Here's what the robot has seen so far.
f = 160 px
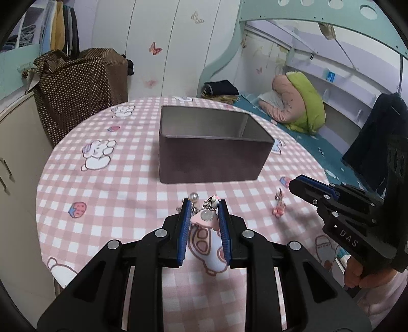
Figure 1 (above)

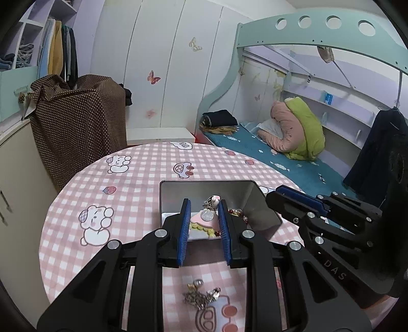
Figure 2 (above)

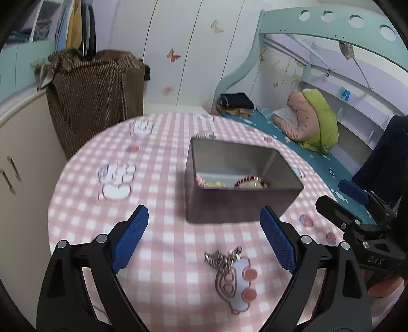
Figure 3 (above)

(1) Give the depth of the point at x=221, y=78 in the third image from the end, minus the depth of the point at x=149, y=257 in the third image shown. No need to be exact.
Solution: 138 cm
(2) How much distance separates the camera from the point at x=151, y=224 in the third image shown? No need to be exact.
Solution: 17 cm
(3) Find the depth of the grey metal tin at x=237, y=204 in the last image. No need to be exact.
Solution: 16 cm
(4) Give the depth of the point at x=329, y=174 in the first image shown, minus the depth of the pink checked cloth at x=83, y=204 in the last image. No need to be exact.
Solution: 68 cm
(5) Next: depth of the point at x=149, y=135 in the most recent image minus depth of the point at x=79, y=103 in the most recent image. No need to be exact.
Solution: -23 cm
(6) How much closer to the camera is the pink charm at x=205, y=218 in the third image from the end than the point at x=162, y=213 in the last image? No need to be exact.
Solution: 7 cm
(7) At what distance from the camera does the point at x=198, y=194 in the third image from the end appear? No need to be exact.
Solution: 19 cm
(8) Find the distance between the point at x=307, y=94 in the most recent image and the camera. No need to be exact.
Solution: 119 cm
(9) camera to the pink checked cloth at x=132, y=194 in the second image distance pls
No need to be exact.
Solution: 26 cm
